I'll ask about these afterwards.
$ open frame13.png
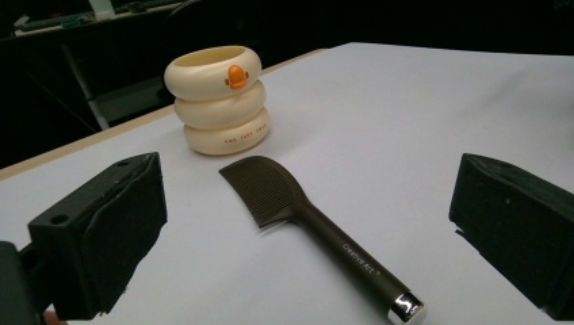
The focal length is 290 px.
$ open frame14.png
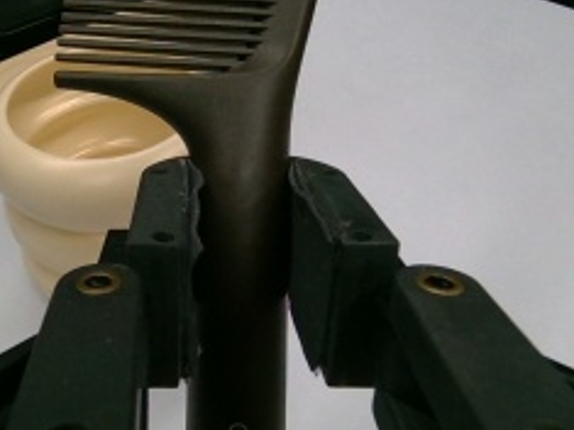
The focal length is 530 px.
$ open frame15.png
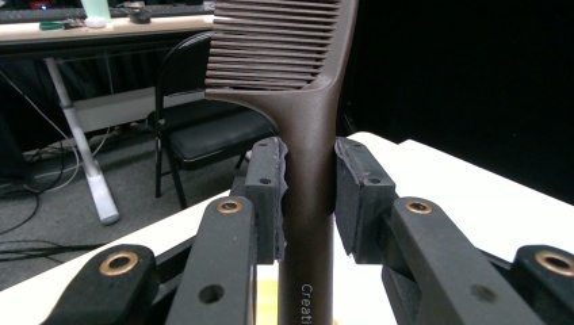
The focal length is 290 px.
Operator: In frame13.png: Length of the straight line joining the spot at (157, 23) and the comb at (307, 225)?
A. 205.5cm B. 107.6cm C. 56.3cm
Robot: B. 107.6cm
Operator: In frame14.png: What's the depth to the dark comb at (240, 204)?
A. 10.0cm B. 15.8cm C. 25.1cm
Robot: A. 10.0cm
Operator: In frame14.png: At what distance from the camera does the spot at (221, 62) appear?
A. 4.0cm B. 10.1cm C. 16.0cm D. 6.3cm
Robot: B. 10.1cm
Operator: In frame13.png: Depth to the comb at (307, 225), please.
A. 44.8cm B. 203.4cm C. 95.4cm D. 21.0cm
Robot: D. 21.0cm
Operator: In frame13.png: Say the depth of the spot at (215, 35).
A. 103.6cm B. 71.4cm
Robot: A. 103.6cm
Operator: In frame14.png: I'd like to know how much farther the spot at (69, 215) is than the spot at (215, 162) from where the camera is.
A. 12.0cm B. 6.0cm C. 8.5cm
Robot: C. 8.5cm
